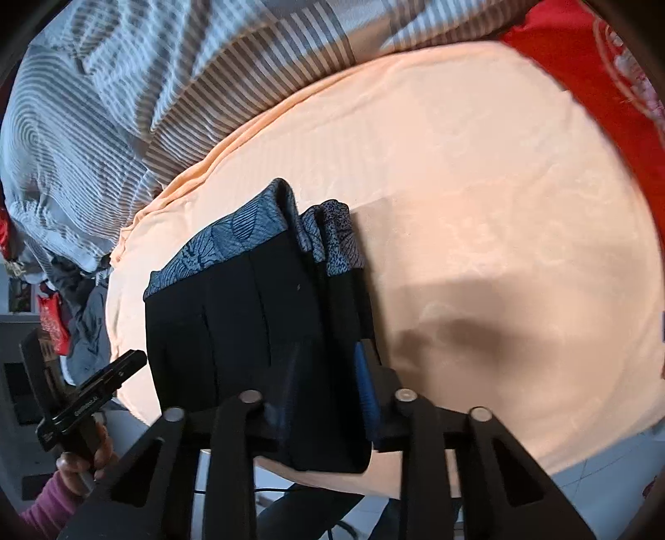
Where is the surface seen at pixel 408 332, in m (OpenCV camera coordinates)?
(0.061, 0.038, 0.183)

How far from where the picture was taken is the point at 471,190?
0.555 feet

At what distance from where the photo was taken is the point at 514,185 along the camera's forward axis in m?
0.150

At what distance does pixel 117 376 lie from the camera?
0.583 feet

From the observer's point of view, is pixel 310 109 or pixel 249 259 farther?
pixel 310 109

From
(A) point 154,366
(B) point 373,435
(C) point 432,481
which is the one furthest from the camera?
(A) point 154,366

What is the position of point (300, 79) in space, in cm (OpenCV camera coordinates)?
(-3.3, -26.4, 25.5)

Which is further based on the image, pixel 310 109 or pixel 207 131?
pixel 207 131

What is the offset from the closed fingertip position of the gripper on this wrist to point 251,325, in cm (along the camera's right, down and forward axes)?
(-5.2, -0.7, 4.0)

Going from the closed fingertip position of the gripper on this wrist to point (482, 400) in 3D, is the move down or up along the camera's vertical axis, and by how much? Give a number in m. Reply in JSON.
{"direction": "down", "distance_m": 0.051}

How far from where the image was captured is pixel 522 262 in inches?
5.72

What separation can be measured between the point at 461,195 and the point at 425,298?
0.087m

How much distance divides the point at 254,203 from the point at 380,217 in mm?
105

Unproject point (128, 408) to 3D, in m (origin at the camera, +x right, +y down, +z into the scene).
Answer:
(-0.533, 0.338, 0.471)

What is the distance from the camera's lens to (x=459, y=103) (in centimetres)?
17.8

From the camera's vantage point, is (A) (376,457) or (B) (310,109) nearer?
(A) (376,457)

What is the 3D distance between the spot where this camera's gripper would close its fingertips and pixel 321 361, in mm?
21

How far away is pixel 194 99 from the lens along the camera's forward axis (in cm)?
24.4

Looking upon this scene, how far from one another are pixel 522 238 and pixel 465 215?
4.9 cm

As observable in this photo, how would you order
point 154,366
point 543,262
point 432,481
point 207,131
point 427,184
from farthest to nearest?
1. point 207,131
2. point 154,366
3. point 427,184
4. point 543,262
5. point 432,481

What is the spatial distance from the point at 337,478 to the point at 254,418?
22.4 centimetres

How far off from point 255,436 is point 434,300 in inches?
6.06

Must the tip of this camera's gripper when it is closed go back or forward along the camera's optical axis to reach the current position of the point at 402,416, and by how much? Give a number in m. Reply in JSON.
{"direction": "back", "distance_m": 0.059}

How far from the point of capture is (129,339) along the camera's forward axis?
444 mm

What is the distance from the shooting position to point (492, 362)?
0.492 feet

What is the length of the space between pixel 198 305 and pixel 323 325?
118 millimetres

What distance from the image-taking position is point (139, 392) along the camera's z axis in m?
0.420
